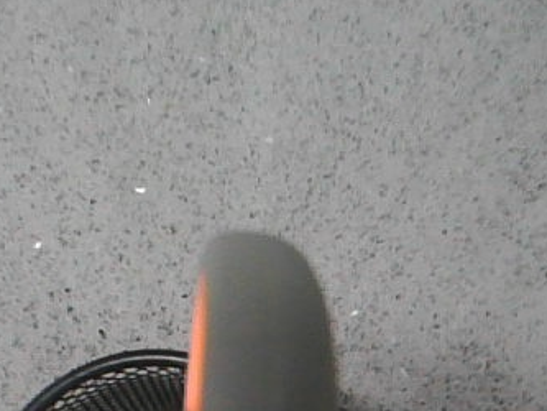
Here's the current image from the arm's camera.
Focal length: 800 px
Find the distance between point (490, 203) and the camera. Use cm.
It's roughly 35.4cm from the lens.
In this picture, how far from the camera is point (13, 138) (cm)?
About 36.2cm from the camera.
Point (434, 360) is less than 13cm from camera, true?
No.
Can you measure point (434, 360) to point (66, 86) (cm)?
About 20.6cm apart.
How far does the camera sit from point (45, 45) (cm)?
I'd say 38.6cm.
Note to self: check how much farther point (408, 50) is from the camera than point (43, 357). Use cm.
7.5cm, approximately.
